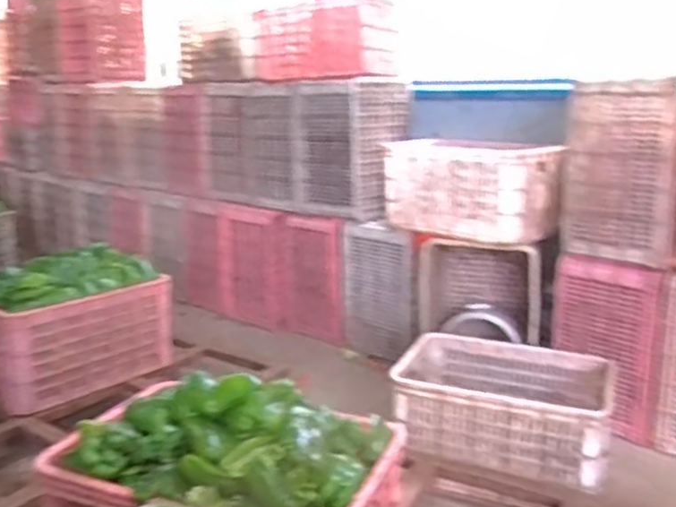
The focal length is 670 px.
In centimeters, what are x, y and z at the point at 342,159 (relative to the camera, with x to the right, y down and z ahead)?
(1.4, -28.9, 206.3)

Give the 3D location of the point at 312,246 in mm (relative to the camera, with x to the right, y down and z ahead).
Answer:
(-92, -24, 2374)

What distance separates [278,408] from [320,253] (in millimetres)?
1364

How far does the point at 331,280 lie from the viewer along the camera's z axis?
2.202m

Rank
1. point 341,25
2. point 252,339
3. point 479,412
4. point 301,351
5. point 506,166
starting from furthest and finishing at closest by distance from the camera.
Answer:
point 252,339 → point 301,351 → point 341,25 → point 506,166 → point 479,412

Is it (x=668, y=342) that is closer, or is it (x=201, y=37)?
(x=668, y=342)

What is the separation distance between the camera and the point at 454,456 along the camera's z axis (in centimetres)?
149.7

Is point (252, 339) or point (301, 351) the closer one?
point (301, 351)

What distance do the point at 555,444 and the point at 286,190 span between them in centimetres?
124.6

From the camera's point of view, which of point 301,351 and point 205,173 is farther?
point 205,173

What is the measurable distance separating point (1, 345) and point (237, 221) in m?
0.919

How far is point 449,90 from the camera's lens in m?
1.908

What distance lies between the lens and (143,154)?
2.674 m

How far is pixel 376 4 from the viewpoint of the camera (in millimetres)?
2049

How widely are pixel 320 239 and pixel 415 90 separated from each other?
62.5cm

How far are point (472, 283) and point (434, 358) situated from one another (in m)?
0.365

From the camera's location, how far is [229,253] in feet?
8.033

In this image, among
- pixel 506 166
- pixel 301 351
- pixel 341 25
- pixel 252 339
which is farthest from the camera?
pixel 252 339

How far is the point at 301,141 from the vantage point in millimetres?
2165

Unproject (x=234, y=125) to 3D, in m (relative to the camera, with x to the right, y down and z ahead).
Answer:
(-0.363, -0.446, 2.335)

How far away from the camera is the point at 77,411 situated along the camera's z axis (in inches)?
70.60

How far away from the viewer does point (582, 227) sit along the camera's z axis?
1556 mm

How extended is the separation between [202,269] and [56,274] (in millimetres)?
753
